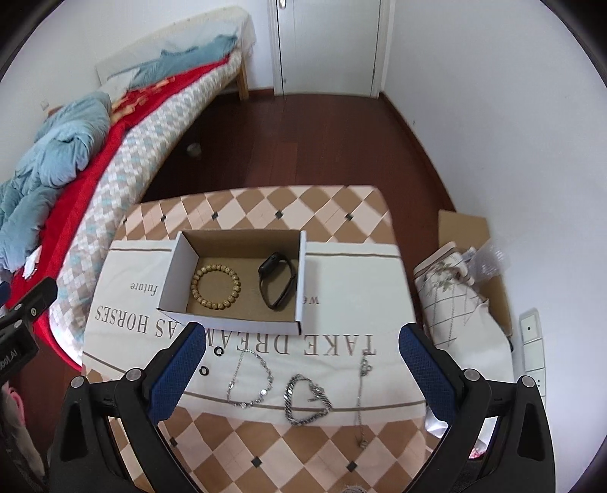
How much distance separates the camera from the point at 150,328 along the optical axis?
29.9cm

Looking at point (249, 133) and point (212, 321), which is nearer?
point (212, 321)

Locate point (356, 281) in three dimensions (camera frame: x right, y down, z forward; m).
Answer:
(0.080, 0.034, 0.337)

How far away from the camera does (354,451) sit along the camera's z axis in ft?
0.704

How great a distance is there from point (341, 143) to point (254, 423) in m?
1.386

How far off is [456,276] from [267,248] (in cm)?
58.7

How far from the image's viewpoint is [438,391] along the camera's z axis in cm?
6.5

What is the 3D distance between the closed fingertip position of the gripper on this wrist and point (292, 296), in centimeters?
19.5

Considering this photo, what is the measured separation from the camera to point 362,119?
144.2 centimetres

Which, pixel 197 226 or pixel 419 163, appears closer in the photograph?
pixel 197 226

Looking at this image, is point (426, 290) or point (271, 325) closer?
point (271, 325)

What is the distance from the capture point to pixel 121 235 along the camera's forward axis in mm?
395

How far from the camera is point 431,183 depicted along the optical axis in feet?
3.579

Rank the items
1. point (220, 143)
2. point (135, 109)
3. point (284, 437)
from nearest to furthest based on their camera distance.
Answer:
1. point (284, 437)
2. point (135, 109)
3. point (220, 143)

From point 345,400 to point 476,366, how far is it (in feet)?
1.565

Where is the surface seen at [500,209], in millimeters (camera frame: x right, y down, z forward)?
(696, -171, 586)

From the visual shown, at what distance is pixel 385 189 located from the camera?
1.064m

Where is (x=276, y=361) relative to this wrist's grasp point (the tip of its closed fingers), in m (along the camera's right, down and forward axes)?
(-0.034, 0.098, 0.152)

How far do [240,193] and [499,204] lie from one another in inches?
32.72

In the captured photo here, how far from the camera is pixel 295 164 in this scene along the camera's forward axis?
3.791 ft

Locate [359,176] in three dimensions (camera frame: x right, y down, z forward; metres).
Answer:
(0.288, -0.413, 1.109)

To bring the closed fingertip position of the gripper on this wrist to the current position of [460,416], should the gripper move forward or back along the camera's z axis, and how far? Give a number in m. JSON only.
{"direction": "back", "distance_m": 0.085}

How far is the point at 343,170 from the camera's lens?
1131 mm

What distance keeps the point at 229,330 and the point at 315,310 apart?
0.393 feet

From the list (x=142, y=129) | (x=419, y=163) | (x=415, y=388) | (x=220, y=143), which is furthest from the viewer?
(x=220, y=143)

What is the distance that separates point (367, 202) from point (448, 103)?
3.078 ft

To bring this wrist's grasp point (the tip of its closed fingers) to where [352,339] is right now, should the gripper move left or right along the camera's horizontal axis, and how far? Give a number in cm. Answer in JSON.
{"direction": "right", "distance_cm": 6.6}
